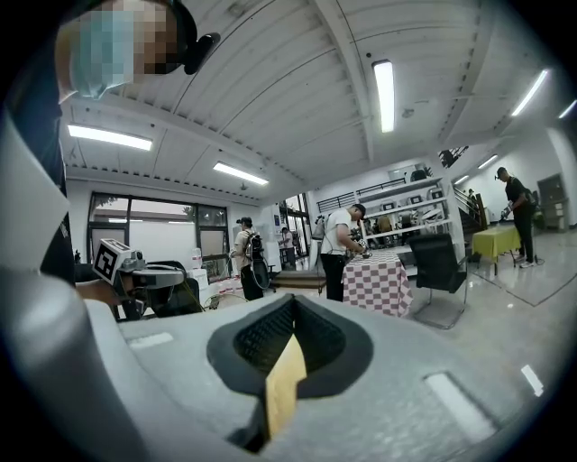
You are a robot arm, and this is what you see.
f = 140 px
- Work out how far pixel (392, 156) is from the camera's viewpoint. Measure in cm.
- About 270 centimeters.
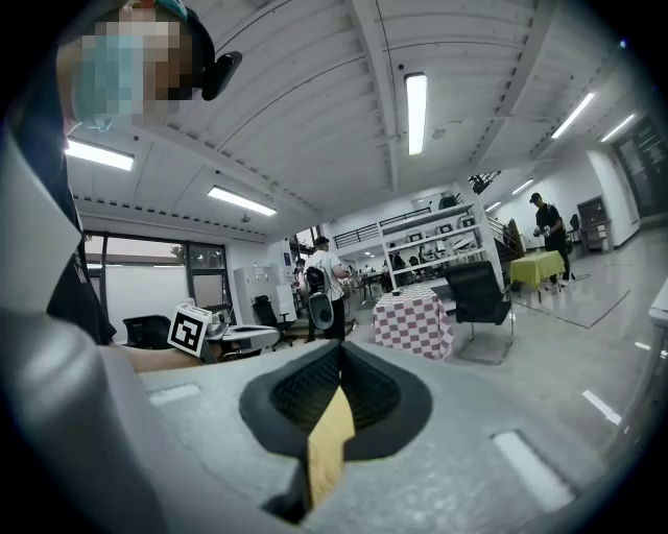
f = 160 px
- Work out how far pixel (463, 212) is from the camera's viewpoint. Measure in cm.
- About 273 centimeters.
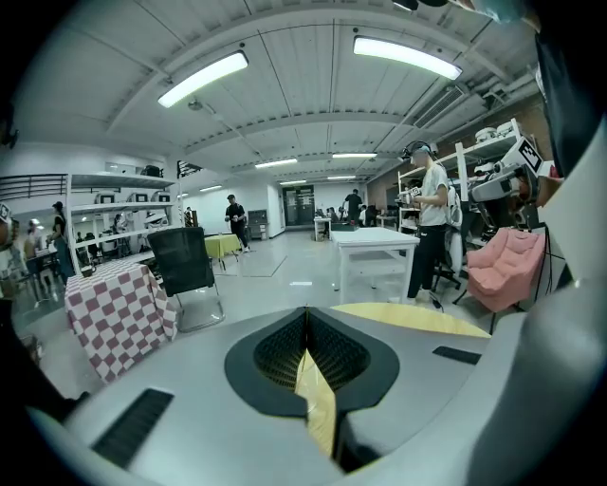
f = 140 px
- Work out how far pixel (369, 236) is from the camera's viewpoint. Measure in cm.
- About 112 centimeters.
